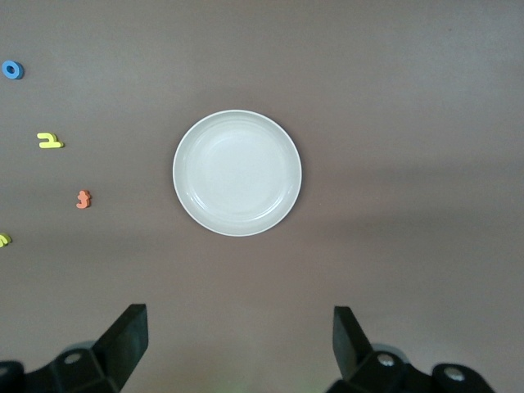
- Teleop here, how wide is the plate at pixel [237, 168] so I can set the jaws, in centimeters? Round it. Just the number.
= 20
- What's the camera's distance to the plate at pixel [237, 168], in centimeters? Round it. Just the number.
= 50
